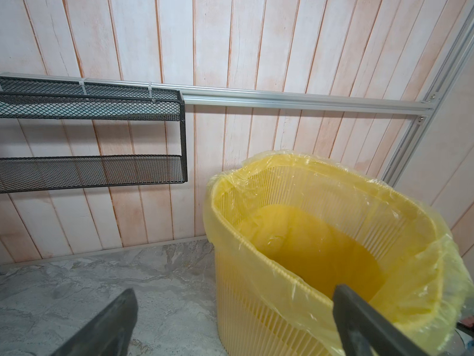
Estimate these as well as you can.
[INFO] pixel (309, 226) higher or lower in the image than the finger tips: higher
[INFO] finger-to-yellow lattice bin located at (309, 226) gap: 33.4 cm
